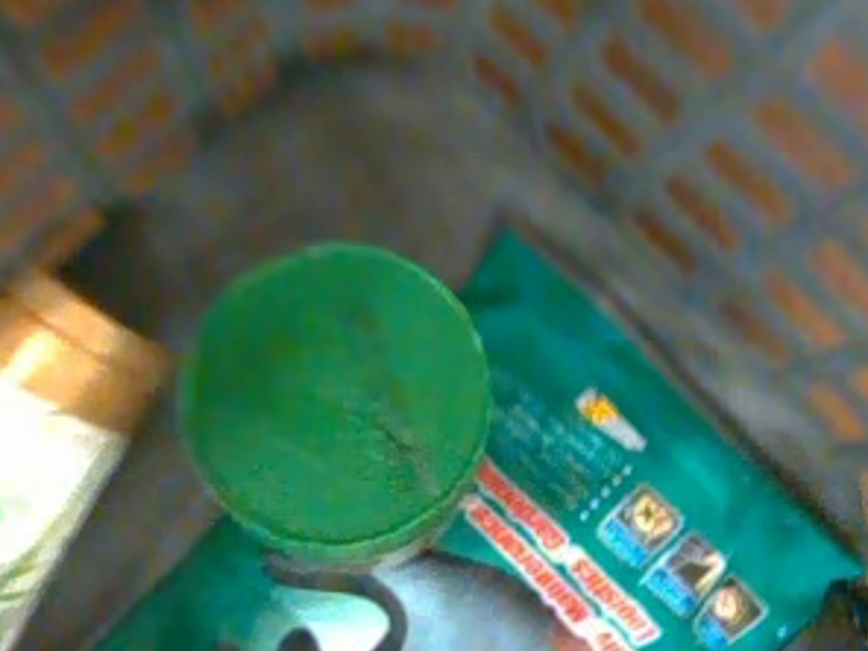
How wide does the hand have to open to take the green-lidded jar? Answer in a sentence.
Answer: The estimated width of the green-lidded jar is 6.5 centimetres.
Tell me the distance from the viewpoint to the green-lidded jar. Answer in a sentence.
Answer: The scene depth at the green-lidded jar is 20.2 centimetres.
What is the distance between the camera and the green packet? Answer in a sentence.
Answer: Judging by eye, the green packet is 26.4 centimetres from the camera.
